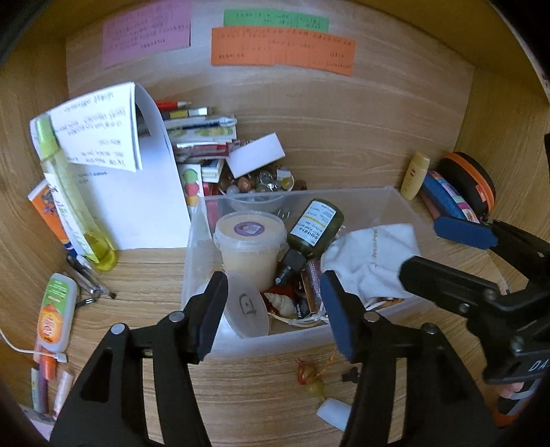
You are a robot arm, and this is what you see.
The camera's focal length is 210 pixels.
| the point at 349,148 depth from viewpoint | 341 millimeters |
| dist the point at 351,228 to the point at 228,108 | 252 millimeters |
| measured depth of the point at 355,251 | 174 millimeters |
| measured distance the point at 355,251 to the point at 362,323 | 110 millimeters |
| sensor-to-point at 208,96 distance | 253 millimeters |
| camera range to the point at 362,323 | 71 millimeters |
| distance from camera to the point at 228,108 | 271 millimeters |
